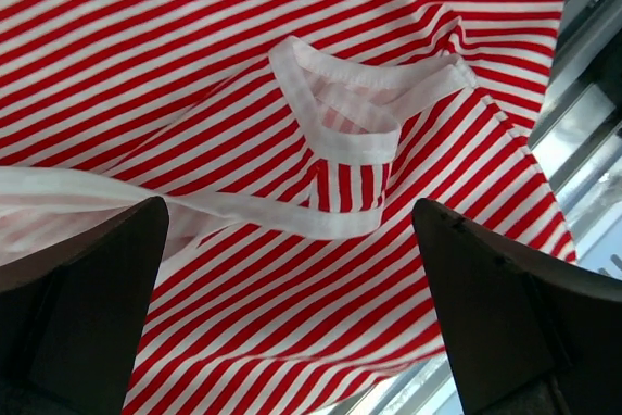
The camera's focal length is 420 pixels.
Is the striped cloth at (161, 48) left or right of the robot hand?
left
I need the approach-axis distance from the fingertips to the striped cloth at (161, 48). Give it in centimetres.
9.5 centimetres
